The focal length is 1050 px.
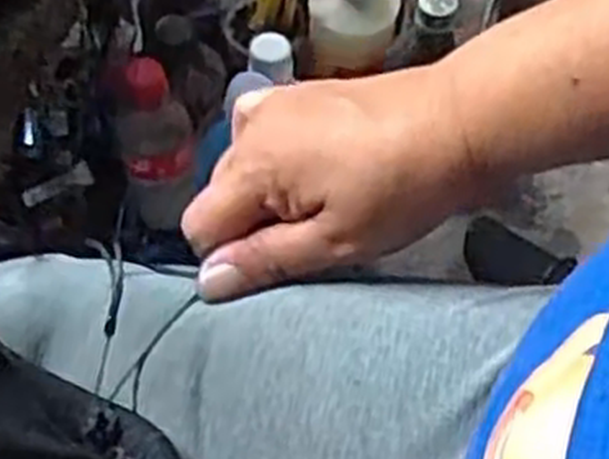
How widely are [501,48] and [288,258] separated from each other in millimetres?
108

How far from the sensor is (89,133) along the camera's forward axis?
85.4 centimetres

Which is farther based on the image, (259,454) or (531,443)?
(259,454)

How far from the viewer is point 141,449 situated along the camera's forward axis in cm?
33.5

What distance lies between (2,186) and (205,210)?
1.570 ft

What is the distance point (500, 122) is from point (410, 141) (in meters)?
0.032

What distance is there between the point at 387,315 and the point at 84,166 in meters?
0.516

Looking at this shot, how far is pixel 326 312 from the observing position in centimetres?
37.4

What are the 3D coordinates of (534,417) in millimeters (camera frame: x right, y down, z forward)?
(53, 43, 241)

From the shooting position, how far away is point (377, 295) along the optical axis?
38.0 centimetres

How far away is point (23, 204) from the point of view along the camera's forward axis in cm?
82.8

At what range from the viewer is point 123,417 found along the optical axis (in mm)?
347

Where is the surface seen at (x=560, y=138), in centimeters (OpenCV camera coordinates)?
(8.9, -3.2, 36.5)

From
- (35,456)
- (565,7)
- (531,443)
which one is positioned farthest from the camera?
(565,7)

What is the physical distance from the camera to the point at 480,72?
37.5cm

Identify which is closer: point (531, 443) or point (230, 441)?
point (531, 443)

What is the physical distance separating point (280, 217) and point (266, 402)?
0.234ft

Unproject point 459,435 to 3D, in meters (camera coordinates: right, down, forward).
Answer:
(0.050, 0.066, 0.340)

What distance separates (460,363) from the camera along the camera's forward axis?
353mm

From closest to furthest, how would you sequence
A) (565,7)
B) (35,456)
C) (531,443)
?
(531,443) < (35,456) < (565,7)

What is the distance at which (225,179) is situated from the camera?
1.304ft
